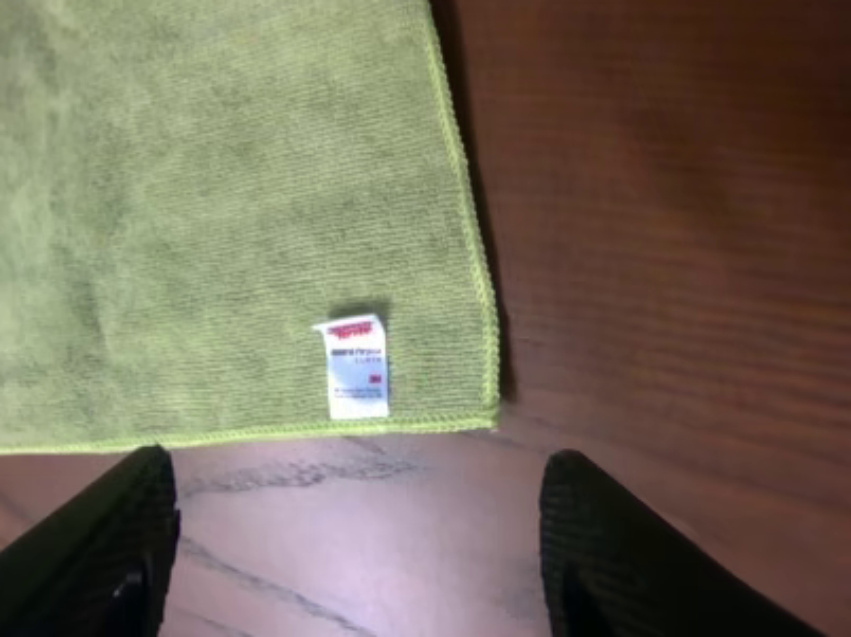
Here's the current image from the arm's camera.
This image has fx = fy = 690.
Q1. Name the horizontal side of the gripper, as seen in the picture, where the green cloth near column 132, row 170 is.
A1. Left

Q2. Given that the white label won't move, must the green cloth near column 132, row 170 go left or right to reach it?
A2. Right

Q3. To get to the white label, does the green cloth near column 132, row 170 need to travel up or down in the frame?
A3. Down

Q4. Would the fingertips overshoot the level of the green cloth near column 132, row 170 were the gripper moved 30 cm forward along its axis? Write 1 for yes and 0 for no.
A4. 1

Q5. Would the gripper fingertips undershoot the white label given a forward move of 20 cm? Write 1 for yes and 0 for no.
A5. 0

